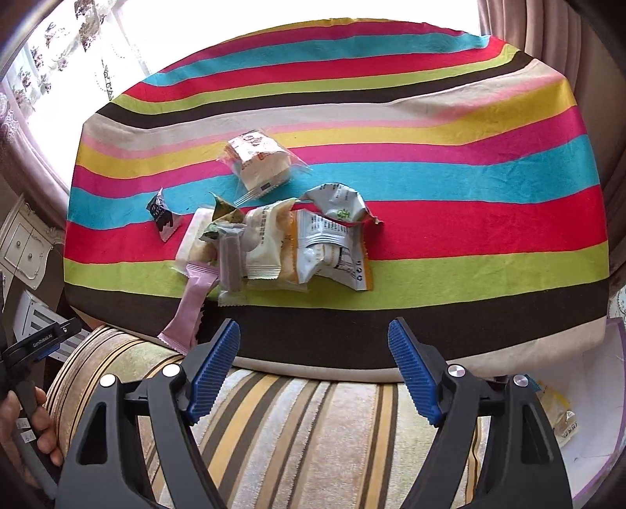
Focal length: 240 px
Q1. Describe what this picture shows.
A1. A gripper with blue pads on its two jaws faces a pile of wrapped snacks on a colourful striped cloth, with a striped fabric surface in front and curtains by a bright window behind.

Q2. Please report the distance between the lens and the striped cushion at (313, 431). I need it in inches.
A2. 4.6 in

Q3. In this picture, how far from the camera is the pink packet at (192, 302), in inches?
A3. 7.0 in

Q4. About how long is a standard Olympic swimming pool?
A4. A standard Olympic swimming pool is 50 metres long.

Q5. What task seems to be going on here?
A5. Picking up or sorting wrapped snacks

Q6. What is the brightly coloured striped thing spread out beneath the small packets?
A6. It is a striped cloth covering a surface like a table.

